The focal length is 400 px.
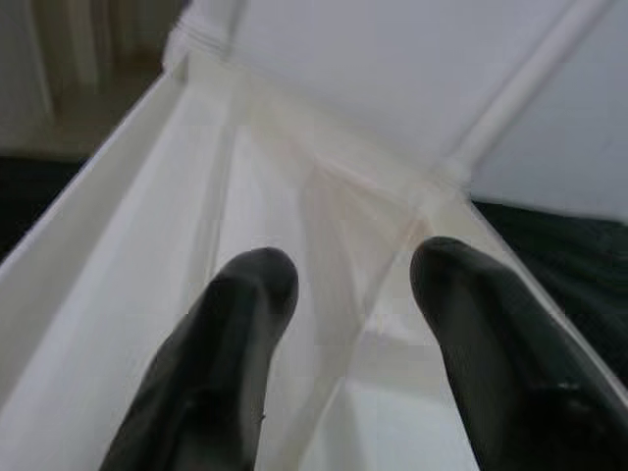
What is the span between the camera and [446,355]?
0.08 meters

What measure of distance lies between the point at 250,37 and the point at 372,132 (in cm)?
16.6

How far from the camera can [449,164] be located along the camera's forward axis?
1.633 ft

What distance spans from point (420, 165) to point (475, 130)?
75 millimetres

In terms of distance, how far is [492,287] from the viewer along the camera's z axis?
0.235ft

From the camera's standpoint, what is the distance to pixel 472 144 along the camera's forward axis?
48.4 cm

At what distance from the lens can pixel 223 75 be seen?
400 mm

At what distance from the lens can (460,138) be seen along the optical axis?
1.580 ft

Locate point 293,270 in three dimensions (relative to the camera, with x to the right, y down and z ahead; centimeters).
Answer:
(-0.6, 0.9, 10.0)

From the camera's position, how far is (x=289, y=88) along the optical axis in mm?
428

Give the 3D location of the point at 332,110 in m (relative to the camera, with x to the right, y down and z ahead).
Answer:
(0.016, -0.138, 0.444)

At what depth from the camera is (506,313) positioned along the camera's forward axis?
2.60 inches
